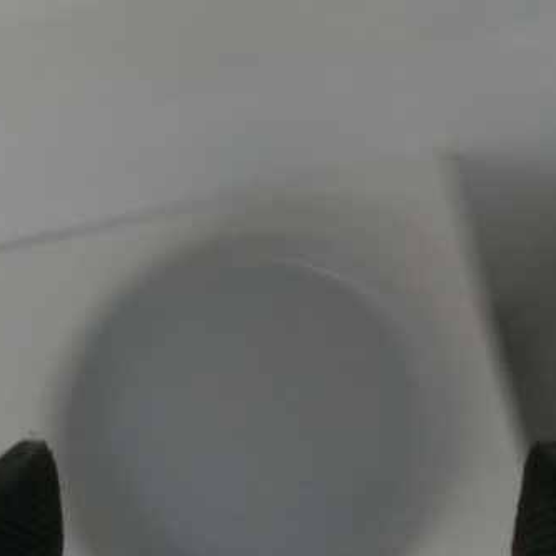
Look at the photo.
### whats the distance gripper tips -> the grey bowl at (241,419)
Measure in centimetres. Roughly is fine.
approx. 25 centimetres

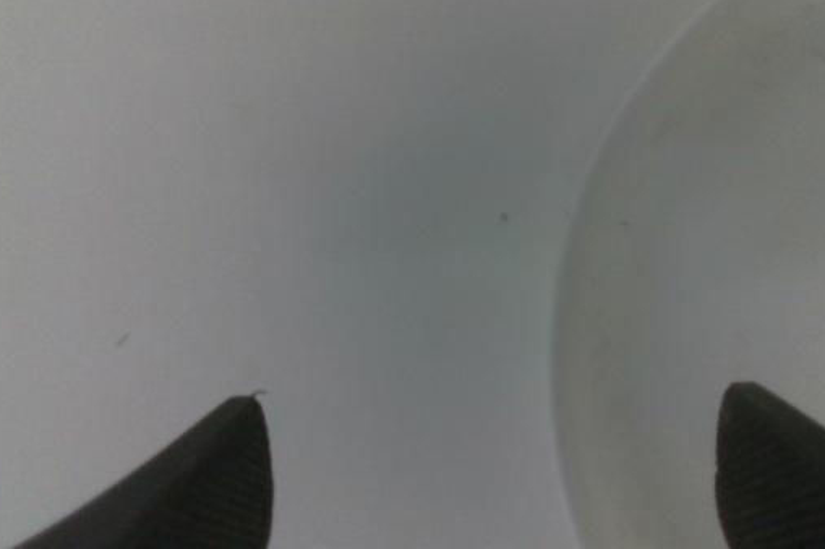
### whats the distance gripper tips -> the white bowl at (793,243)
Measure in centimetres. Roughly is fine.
approx. 9 centimetres

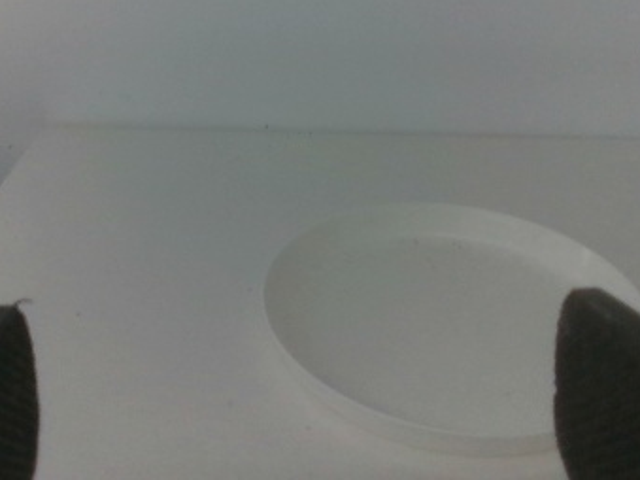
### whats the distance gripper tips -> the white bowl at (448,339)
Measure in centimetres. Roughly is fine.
approx. 31 centimetres

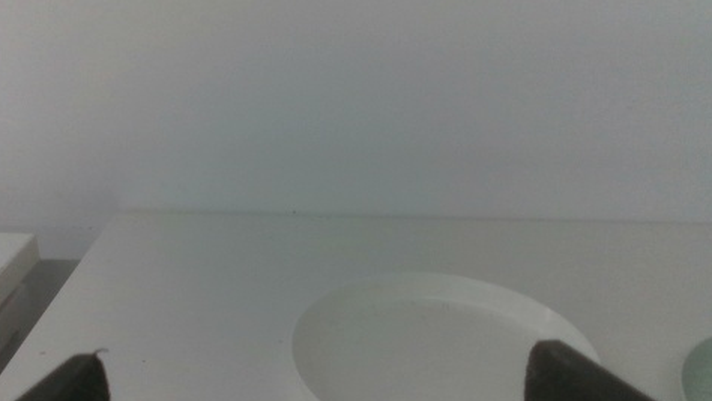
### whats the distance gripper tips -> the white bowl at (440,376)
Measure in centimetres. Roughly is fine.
approx. 32 centimetres

